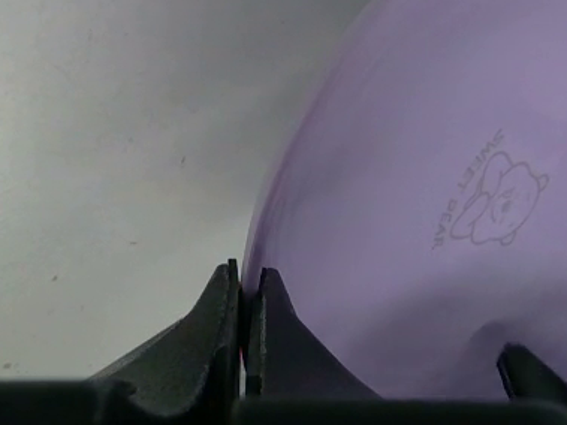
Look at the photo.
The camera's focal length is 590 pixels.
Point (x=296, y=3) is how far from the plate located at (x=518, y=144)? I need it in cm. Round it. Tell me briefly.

roughly 20 cm

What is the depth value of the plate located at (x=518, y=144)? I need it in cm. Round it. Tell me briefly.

Estimated at 18 cm.

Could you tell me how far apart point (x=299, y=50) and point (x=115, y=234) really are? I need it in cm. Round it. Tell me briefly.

16 cm or so.

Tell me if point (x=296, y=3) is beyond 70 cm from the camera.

no

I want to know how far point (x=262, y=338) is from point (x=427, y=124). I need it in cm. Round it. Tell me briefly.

Close to 9 cm.

